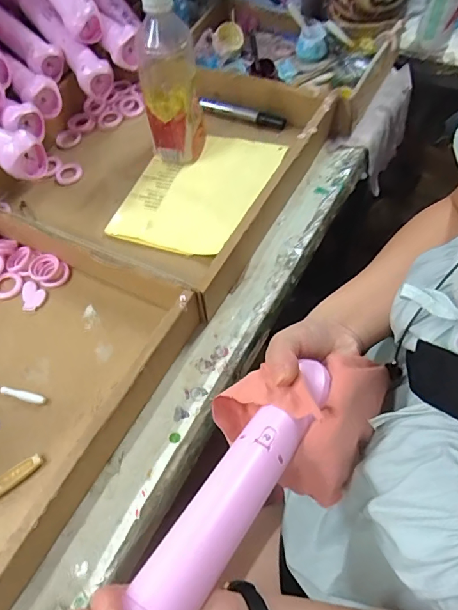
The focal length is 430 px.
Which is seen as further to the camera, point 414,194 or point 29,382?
point 414,194

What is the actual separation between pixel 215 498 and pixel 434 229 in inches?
12.65

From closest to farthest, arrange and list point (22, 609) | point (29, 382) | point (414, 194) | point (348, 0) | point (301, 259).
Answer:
point (22, 609) → point (29, 382) → point (301, 259) → point (348, 0) → point (414, 194)

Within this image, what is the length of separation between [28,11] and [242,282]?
0.512m

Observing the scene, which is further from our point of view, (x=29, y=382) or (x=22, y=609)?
(x=29, y=382)

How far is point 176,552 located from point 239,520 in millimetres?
42

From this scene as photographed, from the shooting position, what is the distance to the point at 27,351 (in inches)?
17.68

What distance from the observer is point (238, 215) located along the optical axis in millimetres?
568

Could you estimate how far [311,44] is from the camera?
70.9 centimetres

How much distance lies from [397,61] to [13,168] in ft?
1.901

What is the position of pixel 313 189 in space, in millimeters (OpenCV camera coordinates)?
(105, -140, 574)

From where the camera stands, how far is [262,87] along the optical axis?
63.6 cm

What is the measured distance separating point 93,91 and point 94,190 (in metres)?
0.150

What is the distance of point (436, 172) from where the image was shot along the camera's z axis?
0.941m

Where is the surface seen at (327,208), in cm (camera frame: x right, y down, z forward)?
(12.0, -11.2, 55.5)

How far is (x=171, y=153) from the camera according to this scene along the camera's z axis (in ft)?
1.945

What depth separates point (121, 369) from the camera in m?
0.433

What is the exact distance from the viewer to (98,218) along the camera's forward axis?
563 mm

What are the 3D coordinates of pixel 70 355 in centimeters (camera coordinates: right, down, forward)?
(-17.1, 5.7, 44.7)

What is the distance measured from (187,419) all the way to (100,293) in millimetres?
187

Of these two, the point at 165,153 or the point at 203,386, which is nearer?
the point at 203,386

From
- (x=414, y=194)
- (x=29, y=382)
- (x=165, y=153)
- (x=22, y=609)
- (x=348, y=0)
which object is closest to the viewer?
(x=22, y=609)

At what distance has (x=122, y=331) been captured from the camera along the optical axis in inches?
18.21
